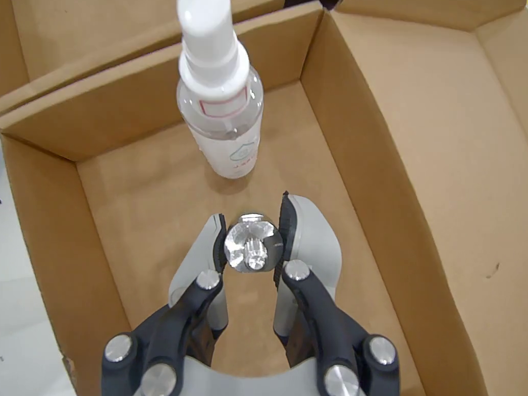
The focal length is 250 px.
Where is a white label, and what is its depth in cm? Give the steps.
Location: (225, 108)
Endpoints: (202, 111), (247, 97)
Size in the image = √((247 − 202)² + (111 − 97)²) = 47 px
True size ≈ 1.9 cm
Depth = focal length × true size / size in the image = 250 × 1.9 / 47 = 10.1 cm
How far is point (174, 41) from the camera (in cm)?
14.5
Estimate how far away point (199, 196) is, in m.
0.201
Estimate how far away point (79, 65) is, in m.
0.141
